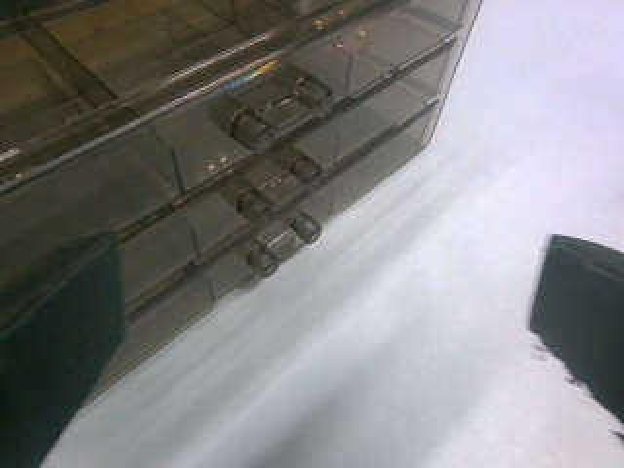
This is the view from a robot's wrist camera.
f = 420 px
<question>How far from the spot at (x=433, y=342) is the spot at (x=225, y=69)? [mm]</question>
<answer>137mm</answer>
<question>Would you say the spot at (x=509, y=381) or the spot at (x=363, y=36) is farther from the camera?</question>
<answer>the spot at (x=509, y=381)</answer>
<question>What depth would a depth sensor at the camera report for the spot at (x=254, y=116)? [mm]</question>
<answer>125mm</answer>
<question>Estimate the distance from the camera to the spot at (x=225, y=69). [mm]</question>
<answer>113mm</answer>
